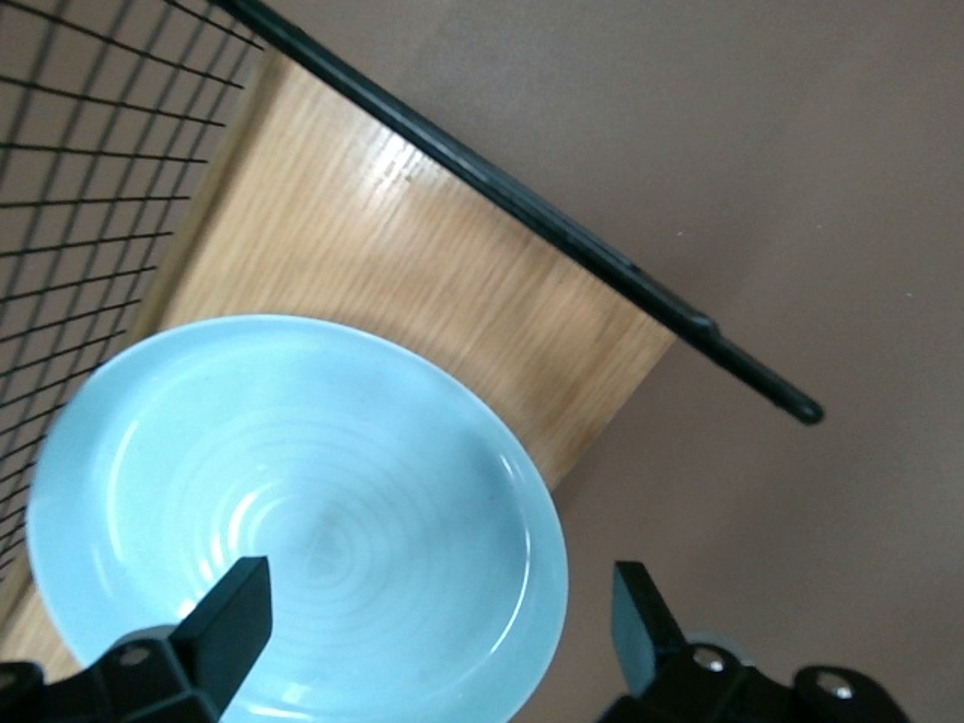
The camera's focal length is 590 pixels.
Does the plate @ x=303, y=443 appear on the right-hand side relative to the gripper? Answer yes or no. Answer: no
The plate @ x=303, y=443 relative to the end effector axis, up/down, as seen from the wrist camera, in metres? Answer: About 0.029 m up.
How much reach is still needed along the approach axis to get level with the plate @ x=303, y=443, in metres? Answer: Roughly 0.038 m.
